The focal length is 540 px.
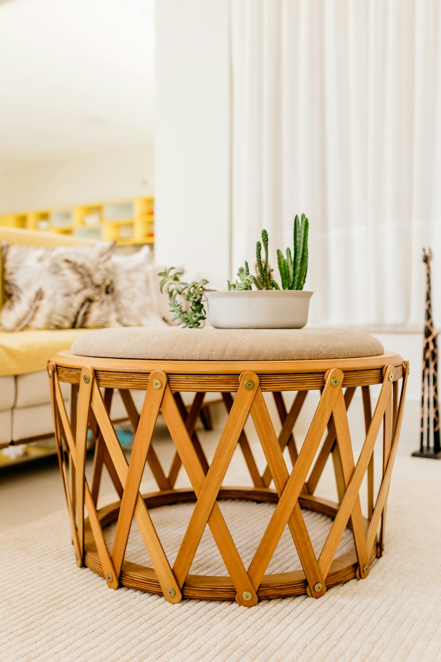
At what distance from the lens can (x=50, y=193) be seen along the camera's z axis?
7.55m

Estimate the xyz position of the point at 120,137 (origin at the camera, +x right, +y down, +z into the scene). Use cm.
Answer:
(-124, -239, 668)

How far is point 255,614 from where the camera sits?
2.83 feet

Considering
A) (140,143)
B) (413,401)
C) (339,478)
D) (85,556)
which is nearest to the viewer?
(85,556)

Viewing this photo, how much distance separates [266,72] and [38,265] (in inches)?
58.9

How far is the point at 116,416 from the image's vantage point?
1968 millimetres

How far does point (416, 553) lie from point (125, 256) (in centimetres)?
192

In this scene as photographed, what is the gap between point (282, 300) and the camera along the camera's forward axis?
108 centimetres

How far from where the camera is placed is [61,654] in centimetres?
76

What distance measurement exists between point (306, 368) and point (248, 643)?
41cm

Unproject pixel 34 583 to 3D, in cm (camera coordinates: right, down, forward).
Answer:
(-34, 46, 99)

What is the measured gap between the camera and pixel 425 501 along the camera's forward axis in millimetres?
1503

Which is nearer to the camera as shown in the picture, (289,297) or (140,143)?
(289,297)

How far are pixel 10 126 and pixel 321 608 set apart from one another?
6.69 metres

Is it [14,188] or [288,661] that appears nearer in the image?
[288,661]

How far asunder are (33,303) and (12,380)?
620mm

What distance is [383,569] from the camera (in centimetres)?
105

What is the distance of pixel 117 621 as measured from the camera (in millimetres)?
848

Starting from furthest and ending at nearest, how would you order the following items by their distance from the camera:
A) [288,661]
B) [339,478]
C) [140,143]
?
[140,143]
[339,478]
[288,661]

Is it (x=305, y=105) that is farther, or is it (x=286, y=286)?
(x=305, y=105)

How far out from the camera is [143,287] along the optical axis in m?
2.57

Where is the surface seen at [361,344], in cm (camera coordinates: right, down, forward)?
(25, 2, 97)

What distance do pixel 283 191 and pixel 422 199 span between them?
27.1 inches
